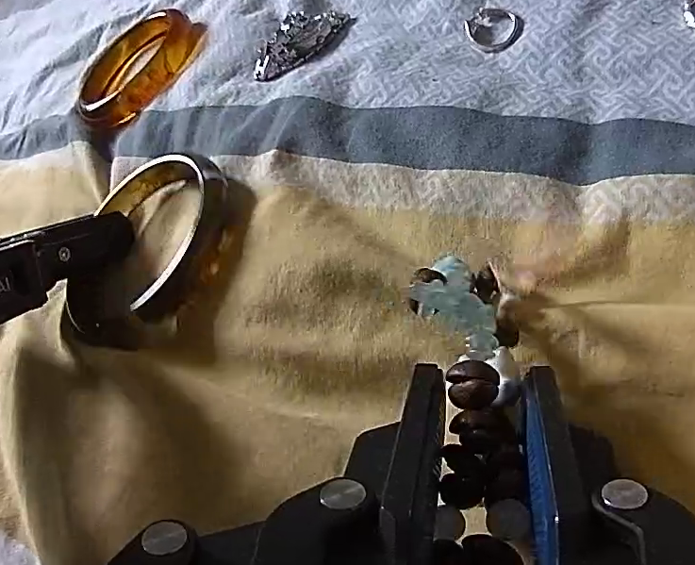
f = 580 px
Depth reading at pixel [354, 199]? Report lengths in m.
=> 0.170
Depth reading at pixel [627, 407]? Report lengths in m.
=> 0.109
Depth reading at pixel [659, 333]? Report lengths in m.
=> 0.112
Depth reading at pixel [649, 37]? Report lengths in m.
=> 0.151
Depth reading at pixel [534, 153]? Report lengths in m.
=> 0.150
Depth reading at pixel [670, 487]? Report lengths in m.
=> 0.098
